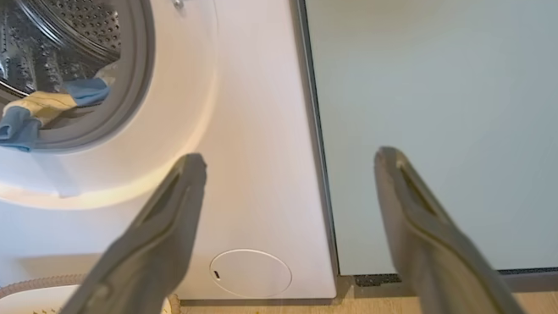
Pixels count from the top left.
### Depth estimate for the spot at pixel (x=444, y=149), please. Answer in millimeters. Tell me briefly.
The estimated depth of the spot at pixel (x=444, y=149) from the camera is 401 millimeters.

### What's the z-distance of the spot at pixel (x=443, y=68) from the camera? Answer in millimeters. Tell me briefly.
The z-distance from the camera to the spot at pixel (x=443, y=68) is 347 millimeters.

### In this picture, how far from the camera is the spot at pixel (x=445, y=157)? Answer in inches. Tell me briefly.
The range from the camera to the spot at pixel (x=445, y=157) is 16.0 inches.

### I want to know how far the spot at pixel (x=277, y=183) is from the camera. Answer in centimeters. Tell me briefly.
The range from the camera to the spot at pixel (x=277, y=183) is 45.3 centimeters.

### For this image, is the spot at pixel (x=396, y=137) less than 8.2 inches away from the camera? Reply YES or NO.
NO

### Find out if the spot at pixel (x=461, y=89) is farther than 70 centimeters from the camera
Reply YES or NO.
NO

